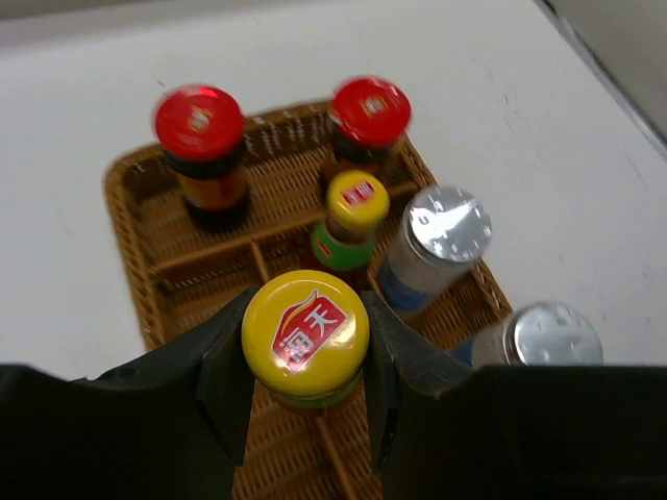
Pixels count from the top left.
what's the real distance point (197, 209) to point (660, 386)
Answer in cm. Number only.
38.1

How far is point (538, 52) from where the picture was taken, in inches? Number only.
23.6

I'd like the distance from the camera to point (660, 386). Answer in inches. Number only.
1.2

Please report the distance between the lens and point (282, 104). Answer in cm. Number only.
50.0

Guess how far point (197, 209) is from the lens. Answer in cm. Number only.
38.0

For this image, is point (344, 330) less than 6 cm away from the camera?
No

